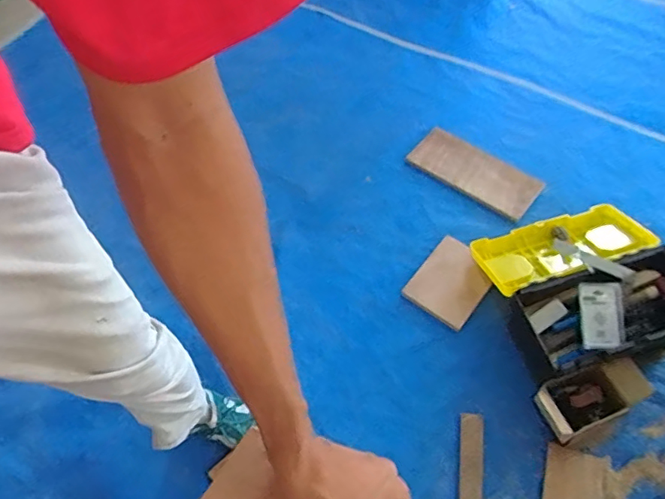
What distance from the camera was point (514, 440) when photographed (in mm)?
1137

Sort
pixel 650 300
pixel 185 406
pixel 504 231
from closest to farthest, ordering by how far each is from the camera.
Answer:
1. pixel 185 406
2. pixel 650 300
3. pixel 504 231

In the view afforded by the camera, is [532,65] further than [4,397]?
Yes

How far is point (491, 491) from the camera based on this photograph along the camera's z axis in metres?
1.094

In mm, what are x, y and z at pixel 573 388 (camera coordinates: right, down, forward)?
(539, 311, 1127)

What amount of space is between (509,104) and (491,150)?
0.583 feet

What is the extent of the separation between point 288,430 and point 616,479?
41.26 inches

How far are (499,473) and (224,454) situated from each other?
23.55 inches

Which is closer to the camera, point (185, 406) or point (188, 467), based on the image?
point (185, 406)

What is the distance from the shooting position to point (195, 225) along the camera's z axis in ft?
1.017

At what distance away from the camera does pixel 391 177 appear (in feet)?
5.128

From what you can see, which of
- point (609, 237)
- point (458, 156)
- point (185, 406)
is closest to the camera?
point (185, 406)

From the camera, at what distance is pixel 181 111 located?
0.950 ft

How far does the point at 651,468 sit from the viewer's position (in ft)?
3.609

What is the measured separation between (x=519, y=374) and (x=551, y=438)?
150 millimetres

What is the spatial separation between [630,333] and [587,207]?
0.448 metres

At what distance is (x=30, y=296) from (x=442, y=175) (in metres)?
1.246

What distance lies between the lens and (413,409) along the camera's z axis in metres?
1.163

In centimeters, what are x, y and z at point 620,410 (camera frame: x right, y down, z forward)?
(61.8, 34.6, 107.9)

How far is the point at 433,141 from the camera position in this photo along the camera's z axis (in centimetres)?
157.8

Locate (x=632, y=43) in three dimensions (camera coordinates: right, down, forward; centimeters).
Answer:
(120.6, -82.7, 202.1)

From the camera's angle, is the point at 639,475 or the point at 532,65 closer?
the point at 639,475

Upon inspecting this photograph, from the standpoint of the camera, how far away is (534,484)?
3.597 ft
